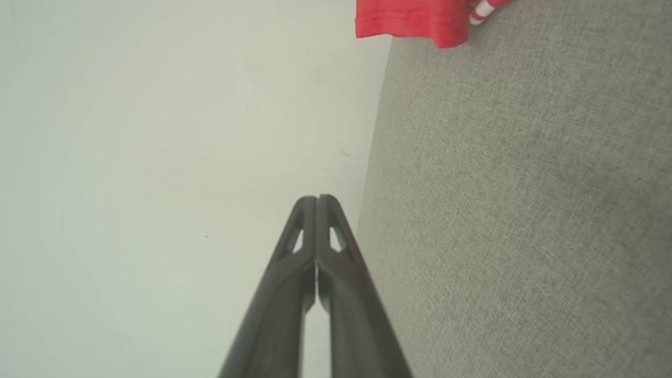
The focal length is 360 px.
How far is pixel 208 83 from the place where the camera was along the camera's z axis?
49.6cm

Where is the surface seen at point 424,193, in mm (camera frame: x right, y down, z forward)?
(70, 3, 286)

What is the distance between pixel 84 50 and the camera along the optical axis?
45.9 centimetres

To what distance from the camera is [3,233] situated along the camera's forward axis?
1.677 ft

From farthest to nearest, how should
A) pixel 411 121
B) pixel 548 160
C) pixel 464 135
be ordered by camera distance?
pixel 411 121 → pixel 464 135 → pixel 548 160

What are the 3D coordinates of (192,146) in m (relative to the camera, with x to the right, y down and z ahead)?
(-0.209, -0.062, 0.521)

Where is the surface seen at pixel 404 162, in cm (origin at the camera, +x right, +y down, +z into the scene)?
(6.4, -2.5, 33.9)

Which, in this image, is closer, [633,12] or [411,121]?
[633,12]

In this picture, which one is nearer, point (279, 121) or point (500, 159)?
point (500, 159)

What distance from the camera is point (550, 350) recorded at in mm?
158

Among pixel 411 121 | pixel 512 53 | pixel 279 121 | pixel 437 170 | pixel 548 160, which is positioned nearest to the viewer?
pixel 548 160

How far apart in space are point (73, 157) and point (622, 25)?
601 mm

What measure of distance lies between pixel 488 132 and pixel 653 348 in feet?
0.427

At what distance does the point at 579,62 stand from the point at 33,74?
592 millimetres

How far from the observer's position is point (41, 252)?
1.740ft

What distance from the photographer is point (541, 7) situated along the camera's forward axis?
18.1 cm

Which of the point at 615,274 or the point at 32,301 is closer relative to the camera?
the point at 615,274

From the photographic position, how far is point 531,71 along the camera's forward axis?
183mm

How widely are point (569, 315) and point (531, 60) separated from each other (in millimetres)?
124

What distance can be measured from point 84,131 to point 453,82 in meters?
0.490

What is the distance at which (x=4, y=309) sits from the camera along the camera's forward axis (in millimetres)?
544

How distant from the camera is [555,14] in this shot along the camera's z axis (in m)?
0.172
